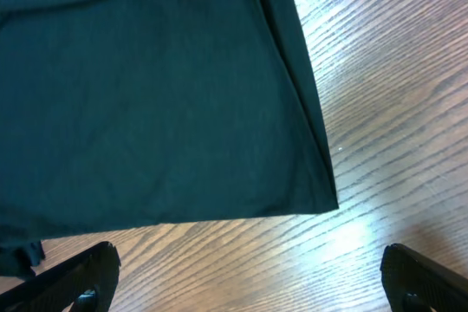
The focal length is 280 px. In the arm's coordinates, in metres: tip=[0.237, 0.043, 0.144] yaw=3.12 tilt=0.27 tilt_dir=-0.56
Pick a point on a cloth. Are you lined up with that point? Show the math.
Cloth: at (149, 120)
Going straight down, the gripper lands at: (292, 144)
Offset right in the picture ≈ -0.135 m
Offset up in the picture ≈ 0.014 m
Picture right, in the arm's axes = (cos(yaw), sin(yaw)) = (cos(3.12), sin(3.12)) = (-1.000, 0.022)
Picture up, in the arm's axes = (-sin(yaw), cos(yaw)) = (-0.022, -1.000)
Move = offset right × picture right + offset up × picture up = -0.135 × (-1.000, 0.022) + 0.014 × (-0.022, -1.000) = (0.135, -0.017) m
Goal = tip + move = (0.237, 0.043) + (0.135, -0.017) = (0.372, 0.026) m
Distance to move = √(0.135² + (-0.017)²) = 0.136 m
Lined up (within 0.02 m)? 0.136 ≥ 0.02, so no
